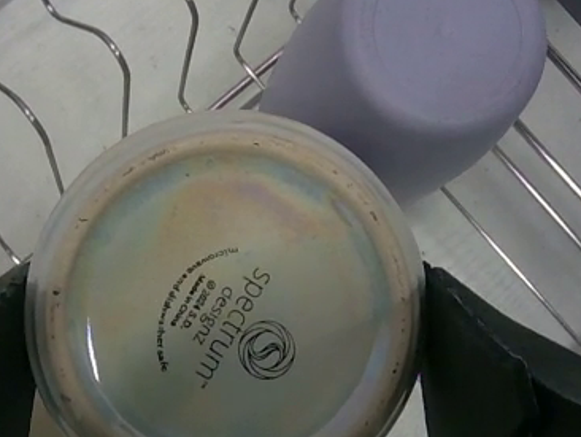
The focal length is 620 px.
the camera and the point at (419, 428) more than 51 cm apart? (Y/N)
N
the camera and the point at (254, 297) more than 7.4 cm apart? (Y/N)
Y
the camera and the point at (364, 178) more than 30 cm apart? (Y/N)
N
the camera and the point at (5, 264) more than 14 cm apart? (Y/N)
Y
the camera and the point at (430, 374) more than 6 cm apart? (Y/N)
Y
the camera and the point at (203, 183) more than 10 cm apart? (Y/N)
Y
